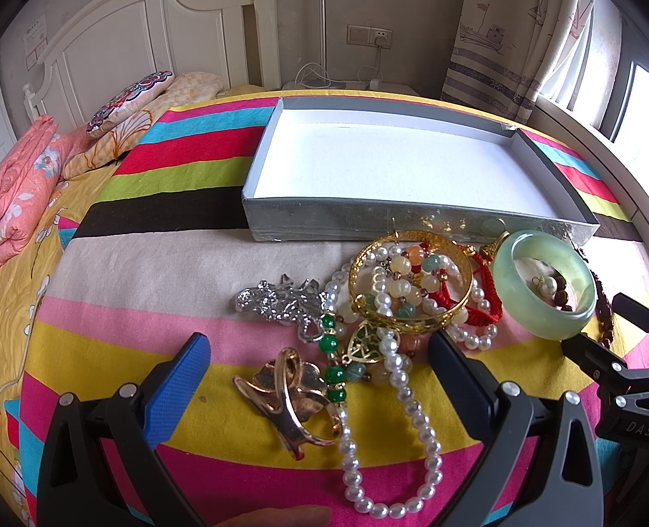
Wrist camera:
**I need to know: is the spot at pixel (264, 205) nearer the camera than the spot at pixel (193, 212) is?**
Yes

**Say the depth of the spot at pixel (296, 146). Report lengths in centimeters. Tell me briefly.**
I'd estimate 21.4 centimeters.

**Between the spot at pixel (296, 146) and the spot at pixel (477, 367), what's the distance (centimeters)? Tell me briefly.**
I'd say 21.2 centimeters.

